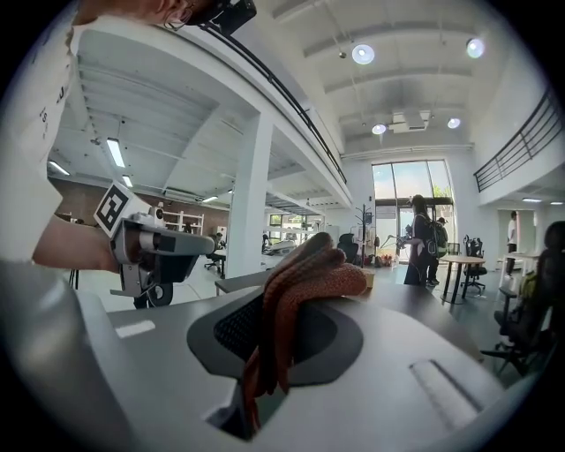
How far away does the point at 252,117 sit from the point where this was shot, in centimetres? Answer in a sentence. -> The camera is separated from the point at 252,117 by 130.9 centimetres.
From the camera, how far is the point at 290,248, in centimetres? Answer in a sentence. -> The point at 290,248 has a depth from the camera of 209.9 centimetres.
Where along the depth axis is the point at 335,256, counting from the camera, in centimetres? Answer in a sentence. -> The camera sees the point at 335,256 at a depth of 8.2 centimetres.
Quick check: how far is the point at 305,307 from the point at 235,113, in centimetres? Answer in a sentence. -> In the real scene, the point at 305,307 and the point at 235,113 are separated by 188.9 centimetres, point to point.
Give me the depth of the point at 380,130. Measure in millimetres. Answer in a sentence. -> Along the camera's viewing axis, the point at 380,130 is 3778 millimetres out.
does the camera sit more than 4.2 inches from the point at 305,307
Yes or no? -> no
